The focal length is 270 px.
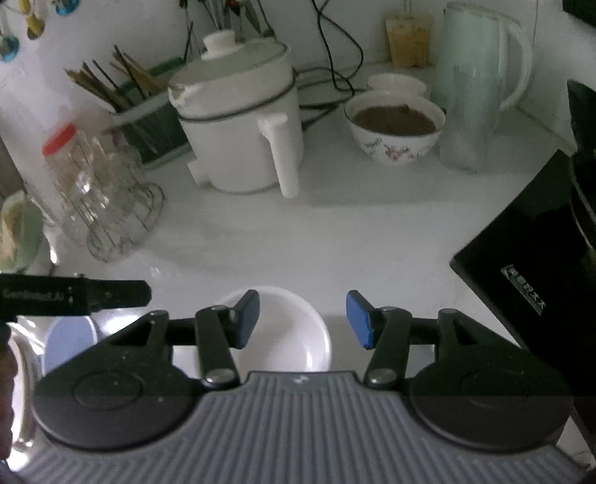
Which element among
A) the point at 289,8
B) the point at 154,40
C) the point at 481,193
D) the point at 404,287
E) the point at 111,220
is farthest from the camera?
the point at 289,8

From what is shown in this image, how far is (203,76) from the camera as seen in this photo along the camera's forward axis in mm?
253

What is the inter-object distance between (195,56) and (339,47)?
1.247 ft

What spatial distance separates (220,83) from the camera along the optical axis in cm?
24.7

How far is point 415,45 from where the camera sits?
23.78 inches

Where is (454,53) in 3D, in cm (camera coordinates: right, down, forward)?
(27.0, -30.6, 33.6)

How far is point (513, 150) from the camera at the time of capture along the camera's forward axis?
395 mm

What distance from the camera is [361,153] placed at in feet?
1.363

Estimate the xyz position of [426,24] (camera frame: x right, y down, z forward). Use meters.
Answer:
(0.383, -0.617, 0.566)

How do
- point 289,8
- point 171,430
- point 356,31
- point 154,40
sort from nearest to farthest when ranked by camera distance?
point 171,430, point 154,40, point 289,8, point 356,31

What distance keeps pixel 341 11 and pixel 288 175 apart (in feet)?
1.788

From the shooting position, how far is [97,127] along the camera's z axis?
0.388m

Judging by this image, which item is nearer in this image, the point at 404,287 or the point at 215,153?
the point at 404,287

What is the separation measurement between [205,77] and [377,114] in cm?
26.7

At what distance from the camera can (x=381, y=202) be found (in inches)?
13.78

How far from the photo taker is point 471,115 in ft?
1.020

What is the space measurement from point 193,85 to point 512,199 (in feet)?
1.544

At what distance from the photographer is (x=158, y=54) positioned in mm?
399

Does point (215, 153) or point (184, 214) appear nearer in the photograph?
point (215, 153)

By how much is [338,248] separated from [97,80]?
18.96 inches

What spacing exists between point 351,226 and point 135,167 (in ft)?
1.168

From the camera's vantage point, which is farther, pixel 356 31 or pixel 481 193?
pixel 356 31

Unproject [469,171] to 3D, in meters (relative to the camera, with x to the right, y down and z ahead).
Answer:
(0.276, -0.096, 0.365)
